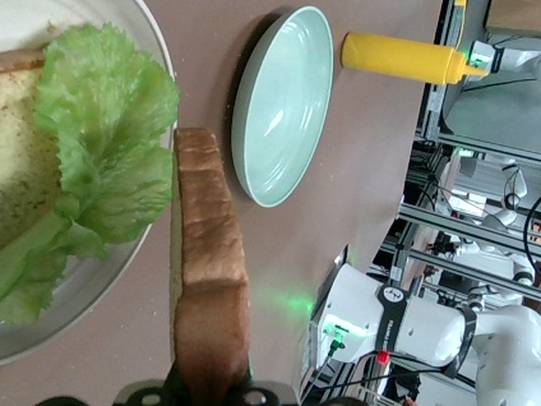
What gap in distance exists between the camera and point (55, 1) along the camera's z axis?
22.7cm

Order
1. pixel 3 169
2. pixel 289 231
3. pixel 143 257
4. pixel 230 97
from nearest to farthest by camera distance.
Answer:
1. pixel 3 169
2. pixel 143 257
3. pixel 230 97
4. pixel 289 231

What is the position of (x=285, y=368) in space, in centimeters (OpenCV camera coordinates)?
(2.4, 28.9, 88.8)

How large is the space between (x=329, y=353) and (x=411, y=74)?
610 mm

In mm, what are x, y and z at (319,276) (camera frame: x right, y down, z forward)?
(90, 135, 937)

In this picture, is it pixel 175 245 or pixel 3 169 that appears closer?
pixel 175 245

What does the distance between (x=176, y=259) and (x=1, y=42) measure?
135 millimetres

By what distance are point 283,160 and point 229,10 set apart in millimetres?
205

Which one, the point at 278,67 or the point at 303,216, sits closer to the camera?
the point at 278,67

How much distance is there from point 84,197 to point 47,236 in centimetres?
2.7

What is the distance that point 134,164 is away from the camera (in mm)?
279

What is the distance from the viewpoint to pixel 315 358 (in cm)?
105.7

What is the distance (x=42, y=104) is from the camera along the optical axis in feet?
0.70

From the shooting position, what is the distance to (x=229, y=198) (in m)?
0.17

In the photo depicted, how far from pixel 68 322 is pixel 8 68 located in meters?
0.15

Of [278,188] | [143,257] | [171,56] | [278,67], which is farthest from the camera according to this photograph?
[278,188]

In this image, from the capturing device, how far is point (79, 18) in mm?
244

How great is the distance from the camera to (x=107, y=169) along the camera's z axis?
0.26m

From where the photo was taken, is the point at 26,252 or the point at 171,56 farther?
the point at 171,56

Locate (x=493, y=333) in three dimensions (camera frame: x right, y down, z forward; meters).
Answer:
(0.410, 0.241, 0.947)

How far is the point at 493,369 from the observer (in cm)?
89.1

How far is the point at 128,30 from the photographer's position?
269mm

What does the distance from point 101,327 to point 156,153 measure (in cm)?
14.6
